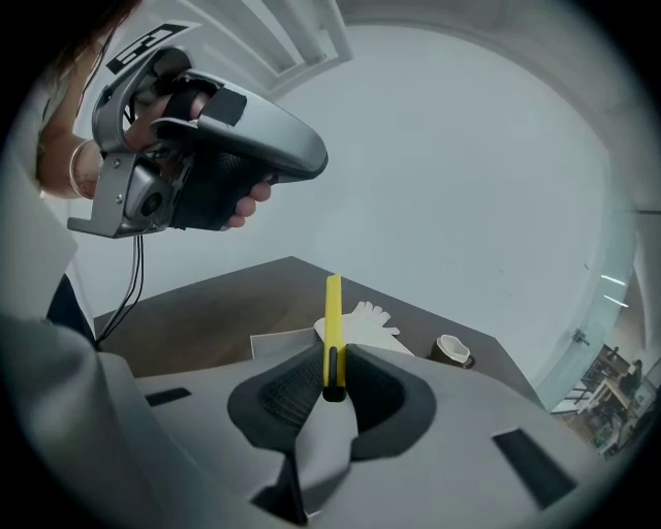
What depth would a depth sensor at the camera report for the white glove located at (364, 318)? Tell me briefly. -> The white glove located at (364, 318) sits about 33.6 cm away.
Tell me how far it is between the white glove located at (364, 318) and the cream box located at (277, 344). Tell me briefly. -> Roughly 18.9 cm.
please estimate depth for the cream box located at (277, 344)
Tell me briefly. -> Approximately 25.7 cm.
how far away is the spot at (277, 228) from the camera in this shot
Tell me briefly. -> Close to 87.8 cm.
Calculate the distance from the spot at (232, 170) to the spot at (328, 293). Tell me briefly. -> Best guess: 11.7 cm.
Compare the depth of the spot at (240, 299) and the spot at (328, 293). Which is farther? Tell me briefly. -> The spot at (240, 299) is further.
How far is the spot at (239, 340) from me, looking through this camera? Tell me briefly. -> 26.9 cm or so.
